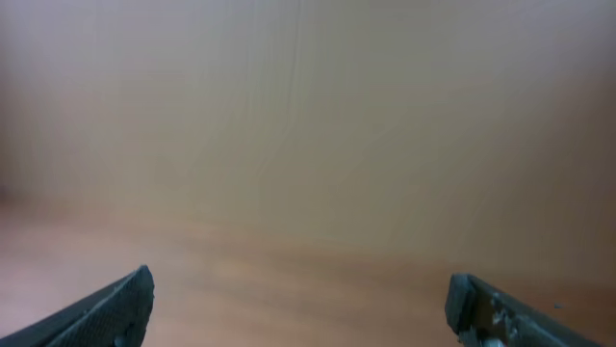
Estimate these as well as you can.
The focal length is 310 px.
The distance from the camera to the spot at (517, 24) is 15.3 in.
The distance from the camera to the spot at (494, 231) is 19.0 in.
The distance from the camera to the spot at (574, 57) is 15.4 in.
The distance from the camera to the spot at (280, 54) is 17.5 in.
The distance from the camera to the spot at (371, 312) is 16.5 in.
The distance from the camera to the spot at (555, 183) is 17.5 in.
